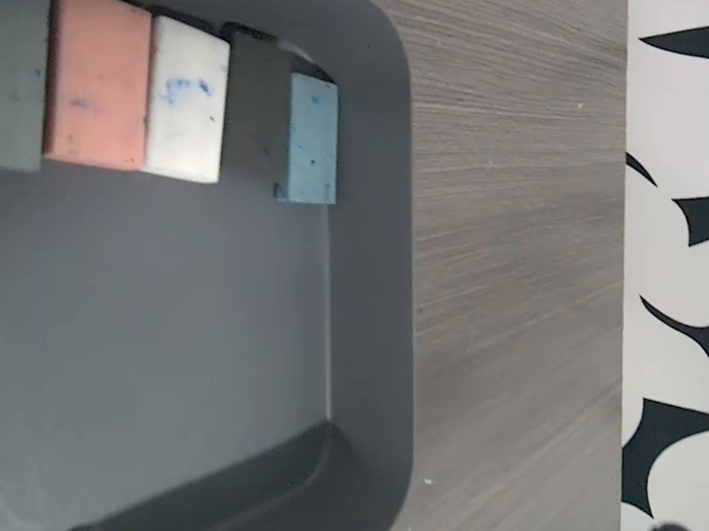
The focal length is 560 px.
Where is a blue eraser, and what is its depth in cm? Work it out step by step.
Pixel: (314, 95)
Opposite edges: (304, 203), (320, 80)
Span in the image = sqrt((320 - 304)^2 + (203 - 80)^2) = 124 px
Physical span ≈ 4.4 cm
Depth = focal length * physical span / span in the image = 560 * 4.4 / 124 = 19.9 cm
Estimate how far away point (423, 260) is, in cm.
28.8
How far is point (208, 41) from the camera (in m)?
0.18
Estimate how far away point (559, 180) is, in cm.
40.4
